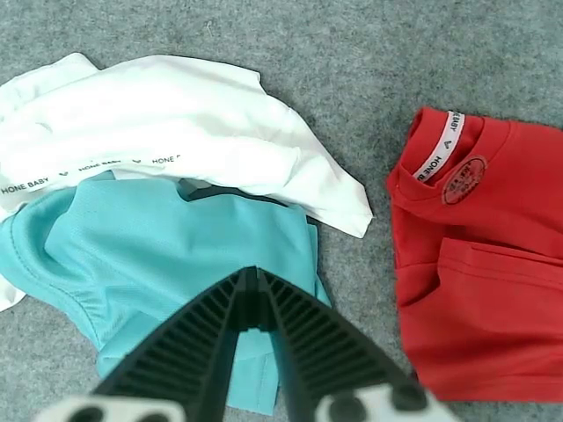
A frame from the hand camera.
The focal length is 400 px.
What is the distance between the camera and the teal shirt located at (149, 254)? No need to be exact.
It's 21 cm away.
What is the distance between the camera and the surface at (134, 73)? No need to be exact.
It's 24 cm away.
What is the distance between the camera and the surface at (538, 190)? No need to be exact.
It's 26 cm away.
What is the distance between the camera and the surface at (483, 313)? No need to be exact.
It's 26 cm away.
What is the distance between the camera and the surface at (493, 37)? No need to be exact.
It's 27 cm away.
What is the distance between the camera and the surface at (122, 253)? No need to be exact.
It's 21 cm away.
